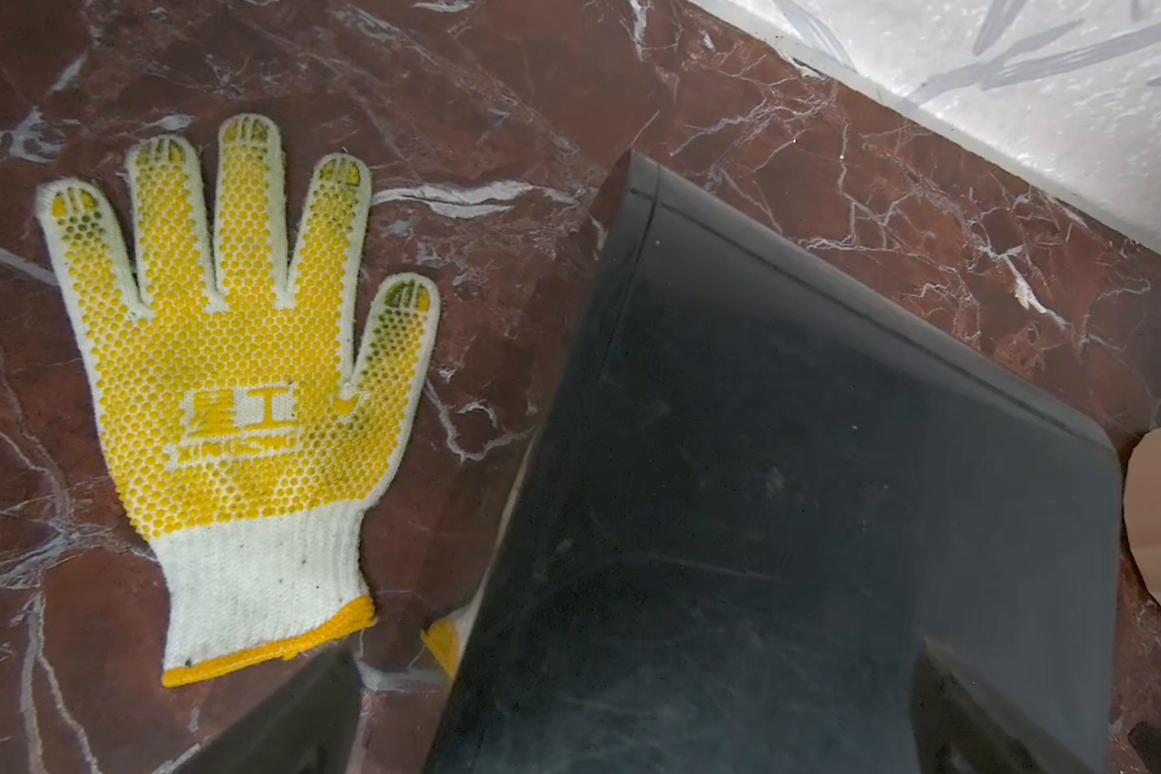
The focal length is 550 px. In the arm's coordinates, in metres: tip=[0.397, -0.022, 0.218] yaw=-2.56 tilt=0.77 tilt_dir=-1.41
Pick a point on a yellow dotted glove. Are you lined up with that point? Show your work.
Yellow dotted glove: at (236, 383)
Where the gripper would land, going straight down: (479, 555)
Error right in the image ≈ -0.111 m
Error up in the image ≈ 0.074 m
Image right, in the arm's axes = (cos(yaw), sin(yaw)) = (cos(-2.56), sin(-2.56)) = (-0.836, -0.549)
Image up, in the arm's axes = (-sin(yaw), cos(yaw)) = (0.549, -0.836)
Move = error right · image right + error up · image up = -0.111 · (-0.836, -0.549) + 0.074 · (0.549, -0.836) = (0.133, -0.001) m
Target = tip + move = (0.397, -0.022) + (0.133, -0.001) = (0.530, -0.023) m
Length of the move = √(0.133² + (-0.001)²) = 0.133 m
Lined up (within 0.02 m)? 0.133 ≥ 0.02, so no
